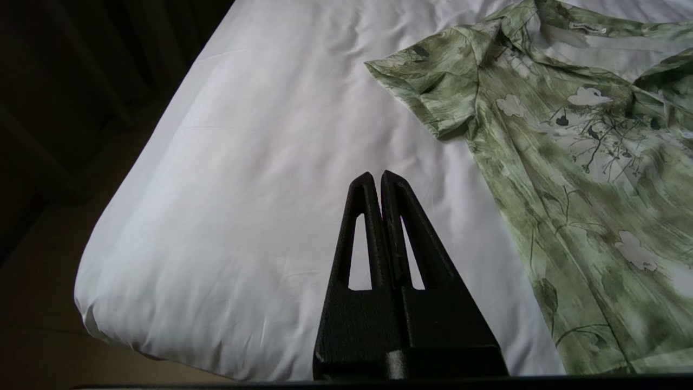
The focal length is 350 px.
(1) Does the camera see point (x=532, y=127) from a shorter distance than point (x=171, y=285)?
Solution: No
(2) If I'm looking through this camera, how far away is point (x=188, y=324)?
Solution: 26.8 cm
(3) How far away does point (x=104, y=23) sit from the point where this was shot?
Solution: 108.6 cm
(4) Would you say point (x=617, y=312) or point (x=357, y=90) is farther from the camera?
Solution: Point (x=357, y=90)
(5) the depth at point (x=641, y=154)?
Solution: 38.7 cm
